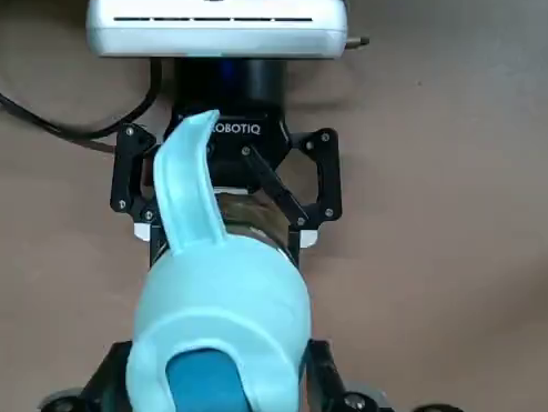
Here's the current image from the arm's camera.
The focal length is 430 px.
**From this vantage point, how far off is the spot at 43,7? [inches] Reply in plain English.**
The picture puts the spot at 43,7 at a depth of 12.1 in.

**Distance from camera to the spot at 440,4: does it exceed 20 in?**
nope

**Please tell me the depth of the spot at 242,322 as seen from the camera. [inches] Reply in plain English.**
Along the camera's viewing axis, the spot at 242,322 is 4.9 in out.

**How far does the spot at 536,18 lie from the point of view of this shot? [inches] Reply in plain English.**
The camera is separated from the spot at 536,18 by 14.3 in.

